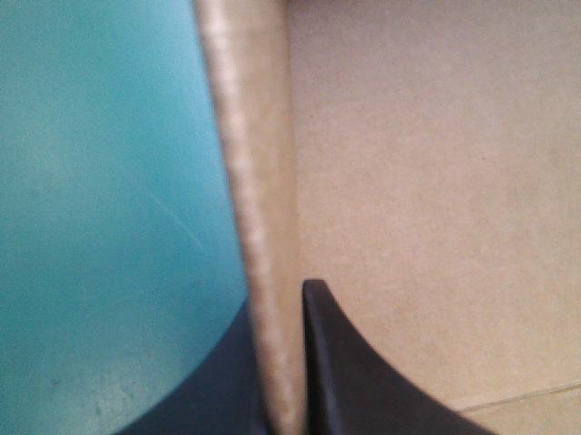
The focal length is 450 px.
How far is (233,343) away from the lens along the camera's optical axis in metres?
0.085

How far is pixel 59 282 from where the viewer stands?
0.290 m

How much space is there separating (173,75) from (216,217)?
0.347ft

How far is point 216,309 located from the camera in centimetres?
28.5

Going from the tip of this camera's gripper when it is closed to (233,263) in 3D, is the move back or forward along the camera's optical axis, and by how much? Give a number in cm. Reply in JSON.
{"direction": "forward", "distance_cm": 16.9}

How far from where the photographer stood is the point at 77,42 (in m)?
0.322

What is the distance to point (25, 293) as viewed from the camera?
0.950ft

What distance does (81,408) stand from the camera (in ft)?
0.911

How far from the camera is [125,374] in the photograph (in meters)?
0.280

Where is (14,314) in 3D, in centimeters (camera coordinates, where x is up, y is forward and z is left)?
(-7.6, 28.8, 17.3)

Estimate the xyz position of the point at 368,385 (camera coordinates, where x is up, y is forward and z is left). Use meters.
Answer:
(-0.030, 0.070, -0.013)

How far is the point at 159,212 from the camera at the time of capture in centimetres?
29.7

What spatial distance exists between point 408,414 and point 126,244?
261 mm

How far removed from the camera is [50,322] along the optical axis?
286 mm

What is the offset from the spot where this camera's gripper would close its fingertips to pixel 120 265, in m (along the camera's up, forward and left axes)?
(-0.014, 0.171, 0.109)

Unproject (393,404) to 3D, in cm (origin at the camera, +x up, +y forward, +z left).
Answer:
(-3.0, 6.5, -1.5)

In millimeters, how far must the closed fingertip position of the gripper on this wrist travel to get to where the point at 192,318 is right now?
182

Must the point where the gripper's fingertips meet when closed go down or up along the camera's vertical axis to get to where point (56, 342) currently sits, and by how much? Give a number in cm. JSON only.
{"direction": "down", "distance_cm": 6.1}

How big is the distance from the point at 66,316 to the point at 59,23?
20.6cm

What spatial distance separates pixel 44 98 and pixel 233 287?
0.186 meters

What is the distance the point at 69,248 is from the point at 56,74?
0.123m

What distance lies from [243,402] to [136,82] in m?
0.289
